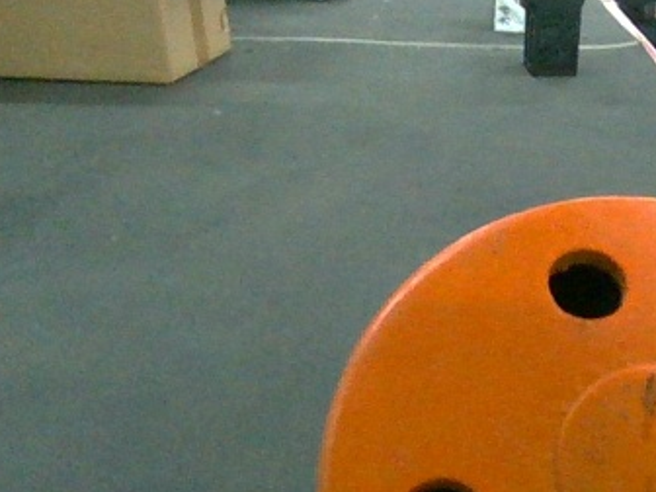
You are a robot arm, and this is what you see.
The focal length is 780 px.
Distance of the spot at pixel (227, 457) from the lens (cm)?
45.0 cm
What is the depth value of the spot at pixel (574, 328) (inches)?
3.0 in
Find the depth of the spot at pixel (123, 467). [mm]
449 mm
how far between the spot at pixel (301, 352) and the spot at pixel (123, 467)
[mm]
144 mm
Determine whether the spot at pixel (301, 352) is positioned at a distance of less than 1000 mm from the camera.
Yes
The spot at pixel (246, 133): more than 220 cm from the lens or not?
No
